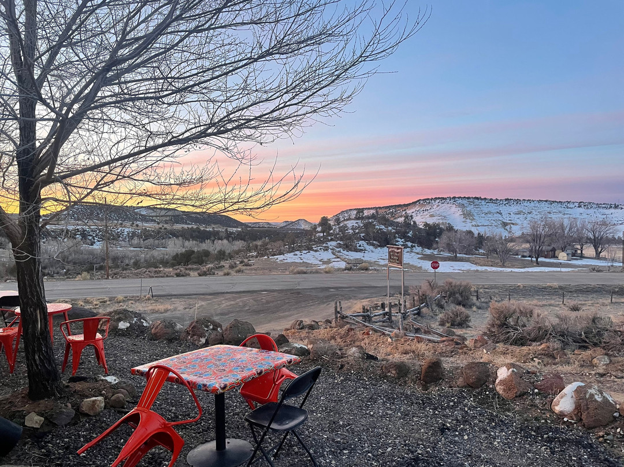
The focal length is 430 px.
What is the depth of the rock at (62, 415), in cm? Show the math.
Endpoints: (46, 415), (74, 415)
Physical size ≈ 24.3 cm
Apparent size = 74 - 46 = 28 px
Distance from the camera = focal length * physical size / apparent size = 430 * 24.3 / 28 = 373.2 cm
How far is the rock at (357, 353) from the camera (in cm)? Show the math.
Endpoints: (345, 352), (366, 352)
Physical size ≈ 30.5 cm
Apparent size = 366 - 345 = 21 px
Distance from the camera = focal length * physical size / apparent size = 430 * 30.5 / 21 = 624.5 cm
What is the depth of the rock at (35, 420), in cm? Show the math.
Endpoints: (24, 420), (44, 420)
Physical size ≈ 16.3 cm
Apparent size = 44 - 24 = 20 px
Distance from the camera = focal length * physical size / apparent size = 430 * 16.3 / 20 = 350.4 cm
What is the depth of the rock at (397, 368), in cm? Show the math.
Endpoints: (381, 367), (409, 370)
Physical size ≈ 37.5 cm
Apparent size = sqrt((409 - 381)^2 + (370 - 367)^2) = 28 px
Distance from the camera = focal length * physical size / apparent size = 430 * 37.5 / 28 = 575.9 cm
